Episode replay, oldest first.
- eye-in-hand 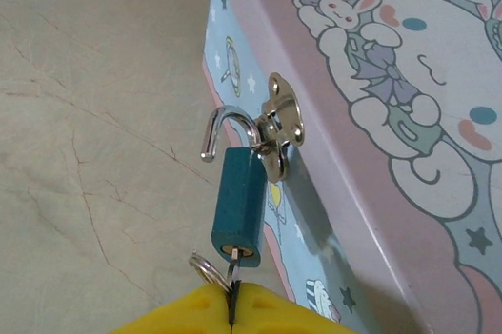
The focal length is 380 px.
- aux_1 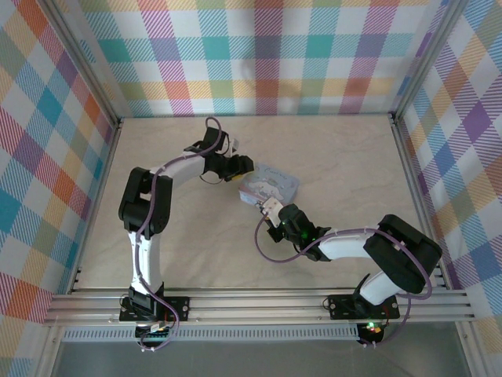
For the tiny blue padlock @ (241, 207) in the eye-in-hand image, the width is 1.3 centimetres.
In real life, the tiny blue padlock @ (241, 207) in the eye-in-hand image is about 2.7 centimetres long.
